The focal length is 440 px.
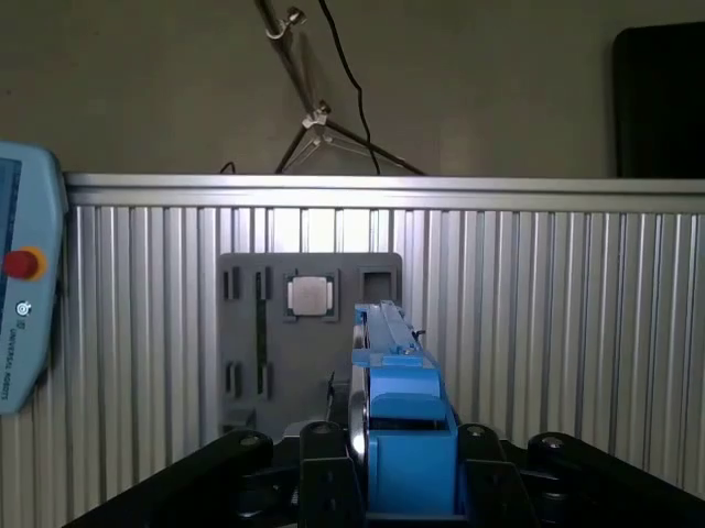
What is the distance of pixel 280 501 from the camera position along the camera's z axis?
0.107 m

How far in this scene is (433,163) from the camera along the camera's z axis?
1.269 m

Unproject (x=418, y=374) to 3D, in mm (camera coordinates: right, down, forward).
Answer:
(19, 30, 123)

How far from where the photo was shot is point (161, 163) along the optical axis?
1290 mm

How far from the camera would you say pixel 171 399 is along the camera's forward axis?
0.504 metres

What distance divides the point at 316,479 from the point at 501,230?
44.4 centimetres

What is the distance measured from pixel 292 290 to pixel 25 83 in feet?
4.488

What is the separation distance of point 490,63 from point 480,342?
106.8 cm

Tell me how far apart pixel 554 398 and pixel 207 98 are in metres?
1.223

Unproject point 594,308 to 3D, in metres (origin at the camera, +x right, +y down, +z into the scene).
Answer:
(0.272, 0.043, 0.487)

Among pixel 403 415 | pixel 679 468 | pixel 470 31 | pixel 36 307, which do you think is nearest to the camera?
pixel 403 415

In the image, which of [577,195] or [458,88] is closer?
[577,195]

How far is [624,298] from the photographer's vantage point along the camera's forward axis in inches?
19.15

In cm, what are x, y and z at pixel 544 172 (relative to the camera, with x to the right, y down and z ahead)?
(55.9, -28.5, 125.8)

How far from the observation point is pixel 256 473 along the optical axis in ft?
0.348

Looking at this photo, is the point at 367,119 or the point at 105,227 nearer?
the point at 105,227

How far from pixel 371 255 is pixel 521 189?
7.16 inches

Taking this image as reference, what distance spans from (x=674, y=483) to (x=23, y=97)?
1757 millimetres

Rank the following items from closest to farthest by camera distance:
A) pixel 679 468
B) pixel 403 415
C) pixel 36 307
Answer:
pixel 403 415
pixel 36 307
pixel 679 468

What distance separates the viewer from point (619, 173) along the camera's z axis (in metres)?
1.212

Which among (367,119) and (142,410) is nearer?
(142,410)

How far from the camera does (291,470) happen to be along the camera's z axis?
0.107 metres

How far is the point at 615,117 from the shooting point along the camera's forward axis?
1.237 metres
